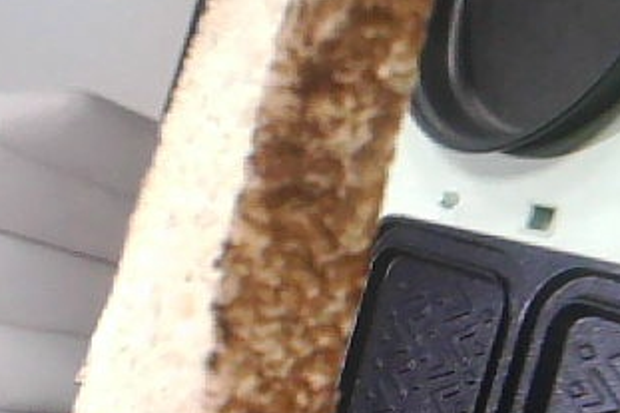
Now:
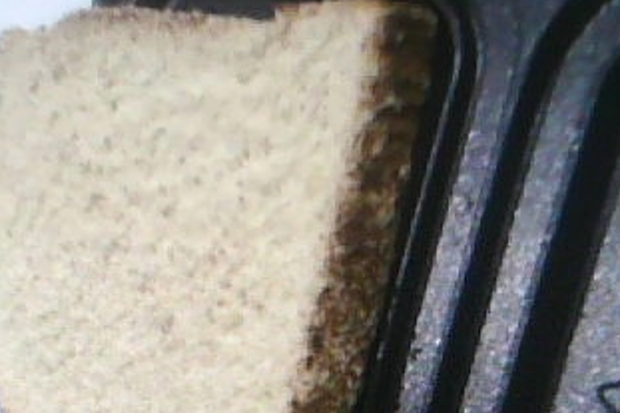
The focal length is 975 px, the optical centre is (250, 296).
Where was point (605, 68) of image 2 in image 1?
[552, 319]
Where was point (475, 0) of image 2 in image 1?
[509, 283]
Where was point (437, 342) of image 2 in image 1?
out of view
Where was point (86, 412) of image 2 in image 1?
out of view
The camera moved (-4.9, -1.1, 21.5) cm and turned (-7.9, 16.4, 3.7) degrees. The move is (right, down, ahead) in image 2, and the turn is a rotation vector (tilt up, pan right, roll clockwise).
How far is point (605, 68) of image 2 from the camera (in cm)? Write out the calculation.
Match in image 1: (552, 319)
Lens distortion: small
With the camera's turn undone = (552, 319) rotated by (7.9, -16.4, -3.7) degrees = (261, 175)
Parallax in x = 261 - 605 = -344 px
Pixels from centre = 261 - 250 = 11 px
Depth = (focal length * move right - pixels from centre * move ahead) / parallax = (975 * (-4.9) - 11 * 21.5) / (-344) = (-4777.5 - 236.5) / (-344) = -5014 / (-344) = 14.6 cm
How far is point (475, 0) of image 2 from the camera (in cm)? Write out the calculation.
Match in image 1: (509, 283)
Lens distortion: small
With the camera's turn undone = (509, 283) rotated by (7.9, -16.4, -3.7) degrees = (220, 142)
Parallax in x = 220 - 475 = -255 px
Pixels from centre = 220 - 250 = -30 px
Depth = (focal length * move right - pixels from centre * move ahead) / parallax = (975 * (-4.9) - (-30) * 21.5) / (-255) = (-4777.5 - (-645)) / (-255) = -4132.5 / (-255) = 16.2 cm
